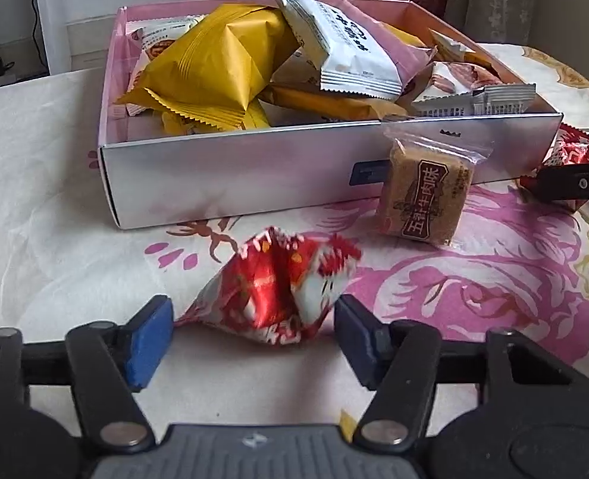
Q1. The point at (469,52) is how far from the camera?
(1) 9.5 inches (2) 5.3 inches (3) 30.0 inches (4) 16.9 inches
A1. 1

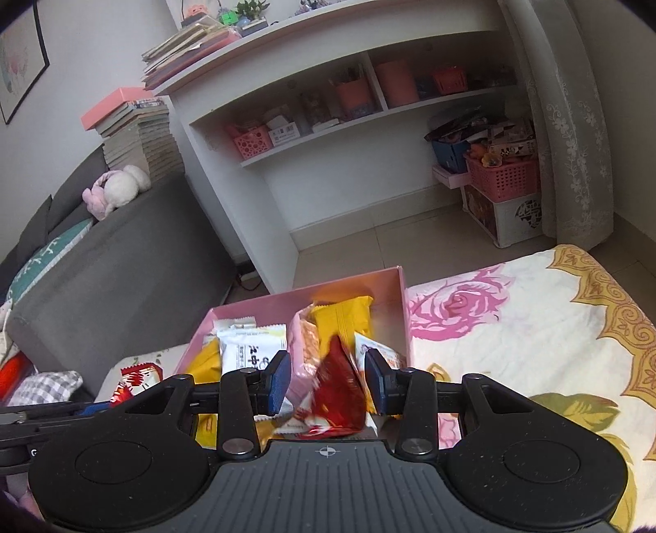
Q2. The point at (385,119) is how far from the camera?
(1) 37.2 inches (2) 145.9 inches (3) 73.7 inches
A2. 1

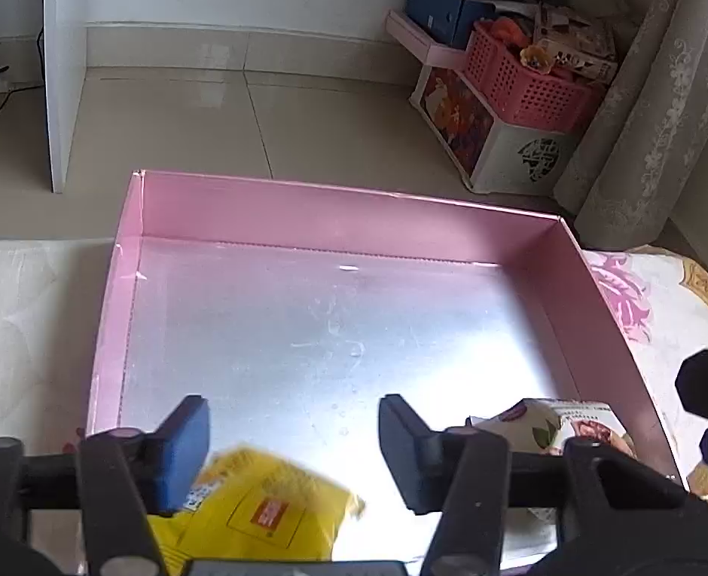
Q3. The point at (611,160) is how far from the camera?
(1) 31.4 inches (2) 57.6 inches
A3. 1

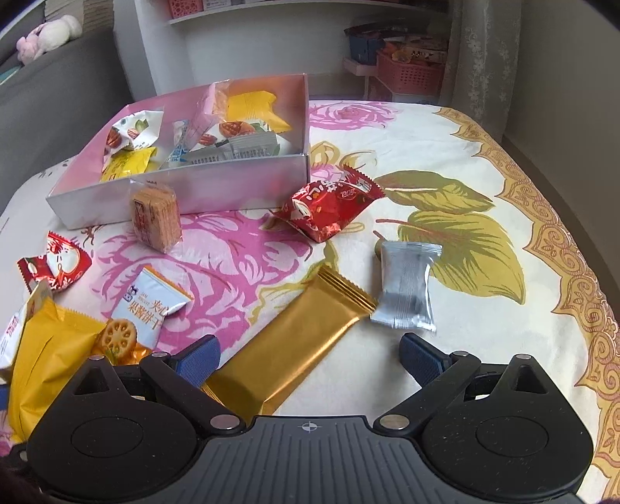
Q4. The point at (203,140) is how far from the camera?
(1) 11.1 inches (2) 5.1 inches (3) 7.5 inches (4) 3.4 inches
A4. 3

